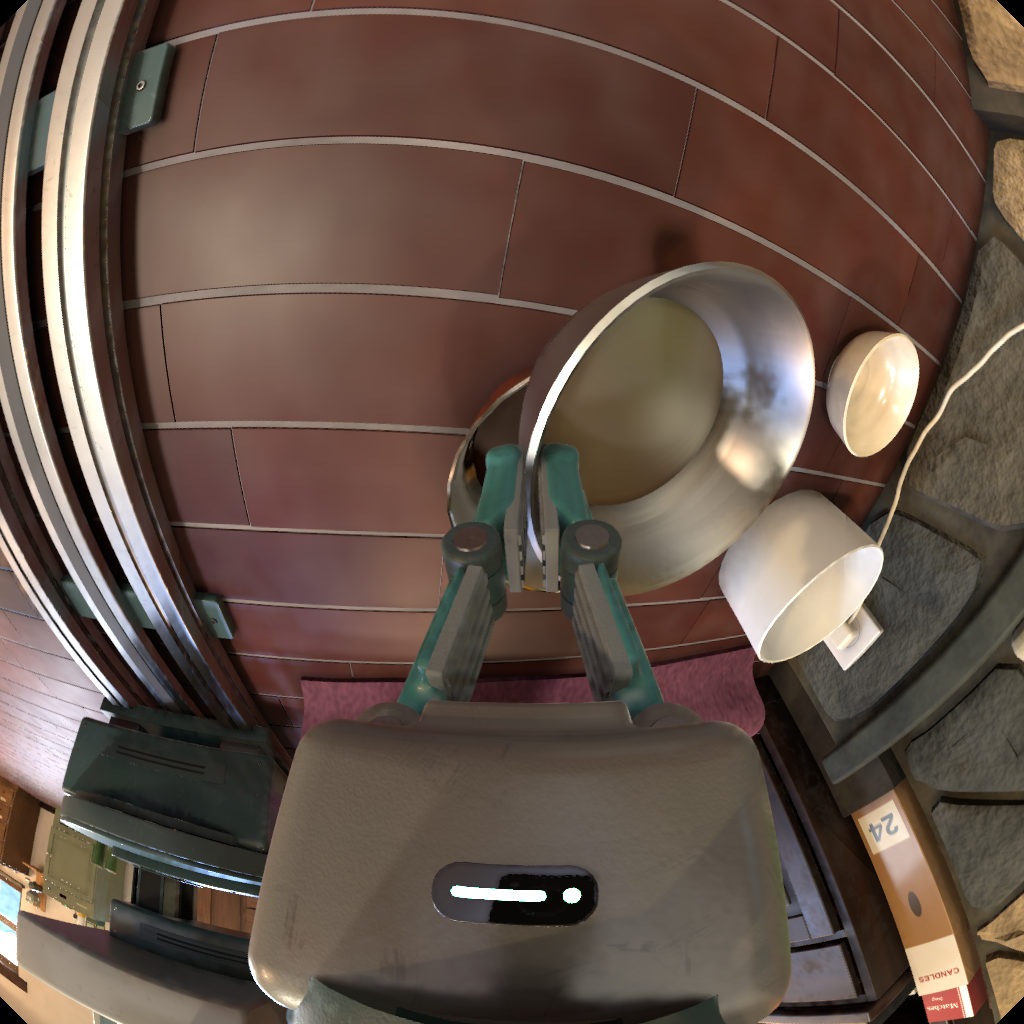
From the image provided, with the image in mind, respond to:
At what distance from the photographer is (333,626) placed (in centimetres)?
38.3

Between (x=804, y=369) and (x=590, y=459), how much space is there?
110 millimetres

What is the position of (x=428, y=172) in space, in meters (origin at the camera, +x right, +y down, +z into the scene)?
(-0.047, -0.189, 0.181)

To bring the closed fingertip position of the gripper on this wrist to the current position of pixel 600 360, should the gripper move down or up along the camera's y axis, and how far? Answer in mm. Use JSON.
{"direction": "up", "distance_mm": 57}

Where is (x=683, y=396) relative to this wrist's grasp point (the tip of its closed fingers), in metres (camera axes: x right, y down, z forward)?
(0.076, -0.052, 0.053)

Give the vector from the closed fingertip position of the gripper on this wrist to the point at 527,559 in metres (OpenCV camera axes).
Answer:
(0.005, 0.040, 0.180)

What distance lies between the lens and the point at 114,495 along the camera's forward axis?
0.697 ft

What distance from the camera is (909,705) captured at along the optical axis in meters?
0.32

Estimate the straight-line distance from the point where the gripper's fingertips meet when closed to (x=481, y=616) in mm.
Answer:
51

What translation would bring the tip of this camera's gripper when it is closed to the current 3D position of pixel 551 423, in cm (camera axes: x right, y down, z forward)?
(1.0, -3.2, 3.8)

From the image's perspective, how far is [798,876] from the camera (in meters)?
0.39

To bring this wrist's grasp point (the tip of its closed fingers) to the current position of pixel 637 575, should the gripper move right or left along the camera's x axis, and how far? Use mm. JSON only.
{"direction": "right", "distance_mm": 54}

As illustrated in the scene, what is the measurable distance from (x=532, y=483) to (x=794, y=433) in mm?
142

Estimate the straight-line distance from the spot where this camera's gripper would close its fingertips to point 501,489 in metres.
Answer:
0.02

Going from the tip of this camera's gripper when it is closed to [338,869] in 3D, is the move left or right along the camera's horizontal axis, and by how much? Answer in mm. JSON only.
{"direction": "left", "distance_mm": 28}

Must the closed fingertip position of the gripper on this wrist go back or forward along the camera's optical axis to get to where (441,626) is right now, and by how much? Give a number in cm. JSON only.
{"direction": "back", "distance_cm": 5.2}

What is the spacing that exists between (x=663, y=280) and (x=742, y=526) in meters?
0.14

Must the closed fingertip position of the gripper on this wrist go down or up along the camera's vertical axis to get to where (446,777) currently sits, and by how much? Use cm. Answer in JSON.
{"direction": "down", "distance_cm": 3.9}

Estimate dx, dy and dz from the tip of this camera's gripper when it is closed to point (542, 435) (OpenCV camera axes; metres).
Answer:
(0.002, -0.018, -0.013)

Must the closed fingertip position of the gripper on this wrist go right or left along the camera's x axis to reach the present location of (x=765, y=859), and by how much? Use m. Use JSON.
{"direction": "right", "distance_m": 0.024}
